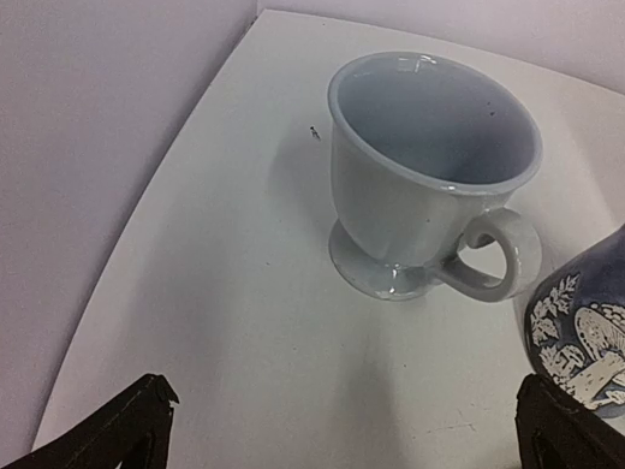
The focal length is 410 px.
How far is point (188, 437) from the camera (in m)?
0.143
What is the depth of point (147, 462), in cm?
7.7
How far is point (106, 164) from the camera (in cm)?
18.9
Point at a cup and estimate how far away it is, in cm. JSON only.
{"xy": [434, 144], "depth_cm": 19.6}
